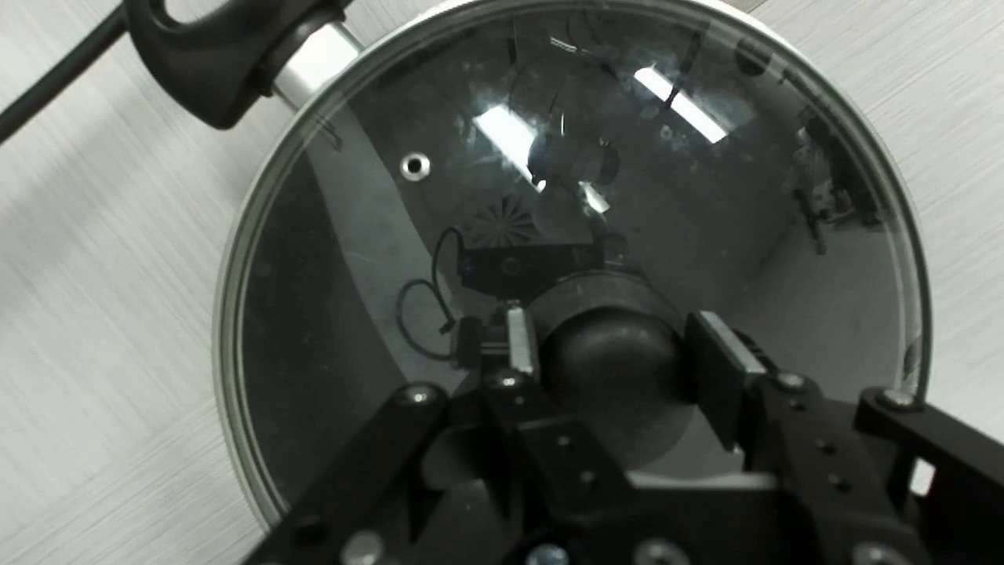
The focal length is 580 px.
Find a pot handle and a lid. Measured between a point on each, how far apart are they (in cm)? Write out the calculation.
Pot handle: pixel (214, 57), depth ~ 19.6 cm
Lid: pixel (612, 143), depth ~ 20.7 cm
Gap across the image ~ 14.0 cm
Depth gap = 20.7 - 19.6 = 1.1 cm
Total distance = sqrt(gap across the image**2 + depth gap**2) = sqrt(14.0**2 + 1.1**2) = 14.0 cm
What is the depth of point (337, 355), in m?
0.217
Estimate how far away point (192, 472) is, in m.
0.318
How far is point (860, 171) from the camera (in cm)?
21.2
